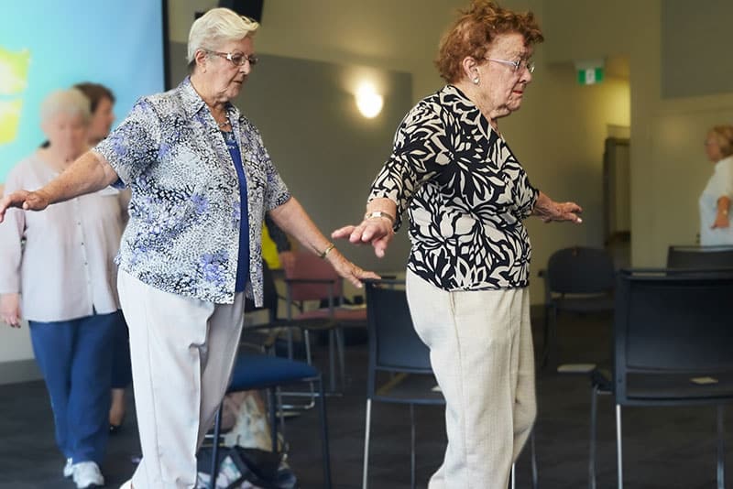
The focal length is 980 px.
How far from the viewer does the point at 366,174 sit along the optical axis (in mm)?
9375

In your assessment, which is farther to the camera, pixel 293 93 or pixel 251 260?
pixel 293 93

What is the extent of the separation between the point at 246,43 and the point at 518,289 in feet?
3.65

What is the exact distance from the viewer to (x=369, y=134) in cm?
941

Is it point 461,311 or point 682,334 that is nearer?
point 461,311

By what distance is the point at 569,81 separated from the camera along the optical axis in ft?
38.6

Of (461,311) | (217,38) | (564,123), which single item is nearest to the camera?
(461,311)

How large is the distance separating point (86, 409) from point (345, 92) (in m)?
5.45

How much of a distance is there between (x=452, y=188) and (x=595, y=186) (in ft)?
34.0

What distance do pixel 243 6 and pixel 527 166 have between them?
14.7 feet

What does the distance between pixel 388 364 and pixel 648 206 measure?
26.0 feet

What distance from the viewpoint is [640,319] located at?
130 inches

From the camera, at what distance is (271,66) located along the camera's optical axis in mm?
8477

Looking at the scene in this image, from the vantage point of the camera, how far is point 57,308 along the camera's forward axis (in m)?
4.27

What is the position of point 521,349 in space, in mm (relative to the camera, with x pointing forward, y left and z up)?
(2506, -396, -267)

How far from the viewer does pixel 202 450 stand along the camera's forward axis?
4.02 meters

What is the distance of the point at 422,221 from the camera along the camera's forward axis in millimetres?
2424

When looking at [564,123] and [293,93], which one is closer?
[293,93]

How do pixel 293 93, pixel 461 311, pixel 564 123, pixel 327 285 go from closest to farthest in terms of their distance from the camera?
pixel 461 311 < pixel 327 285 < pixel 293 93 < pixel 564 123

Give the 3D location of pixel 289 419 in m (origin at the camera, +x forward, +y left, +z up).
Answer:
(5.59, 0.43, -1.00)

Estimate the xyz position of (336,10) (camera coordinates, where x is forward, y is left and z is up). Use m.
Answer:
(9.13, 0.28, 2.18)

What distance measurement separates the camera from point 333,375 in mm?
6562

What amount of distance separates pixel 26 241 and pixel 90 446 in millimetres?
956
